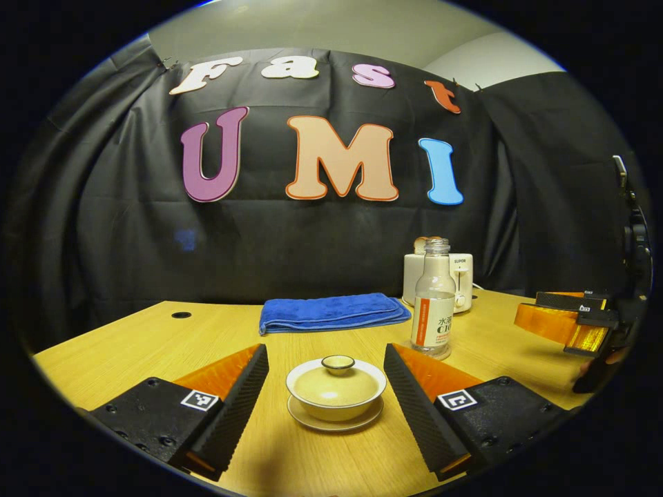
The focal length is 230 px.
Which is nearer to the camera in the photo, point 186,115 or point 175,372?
point 175,372

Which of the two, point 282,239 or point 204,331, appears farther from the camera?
point 282,239

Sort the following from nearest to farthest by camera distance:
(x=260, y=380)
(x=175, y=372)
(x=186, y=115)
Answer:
(x=260, y=380)
(x=175, y=372)
(x=186, y=115)

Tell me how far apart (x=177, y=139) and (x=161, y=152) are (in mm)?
71

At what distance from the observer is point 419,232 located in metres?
0.662

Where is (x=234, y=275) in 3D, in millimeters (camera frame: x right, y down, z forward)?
(-277, 86, 585)

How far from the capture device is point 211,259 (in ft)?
1.866

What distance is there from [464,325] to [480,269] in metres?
0.413

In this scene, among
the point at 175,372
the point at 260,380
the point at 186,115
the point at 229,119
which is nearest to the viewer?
the point at 260,380

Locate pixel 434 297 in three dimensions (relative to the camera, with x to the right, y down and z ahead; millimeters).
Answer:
(131, 70, 254)

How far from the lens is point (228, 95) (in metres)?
0.541

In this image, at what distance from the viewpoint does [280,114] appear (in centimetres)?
57.0

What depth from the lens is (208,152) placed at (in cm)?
52.3

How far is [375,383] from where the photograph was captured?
0.139 m

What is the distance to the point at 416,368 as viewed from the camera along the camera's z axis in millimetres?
105

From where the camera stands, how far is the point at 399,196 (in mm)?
646

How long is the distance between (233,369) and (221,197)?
0.549 metres

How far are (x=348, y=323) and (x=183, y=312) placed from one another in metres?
0.426

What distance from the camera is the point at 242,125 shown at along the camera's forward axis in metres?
0.547

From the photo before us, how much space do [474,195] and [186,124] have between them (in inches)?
41.83

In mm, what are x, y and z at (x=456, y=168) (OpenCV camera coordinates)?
(462, -337, 670)

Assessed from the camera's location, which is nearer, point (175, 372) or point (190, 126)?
point (175, 372)

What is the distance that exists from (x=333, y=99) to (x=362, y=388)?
2.785ft
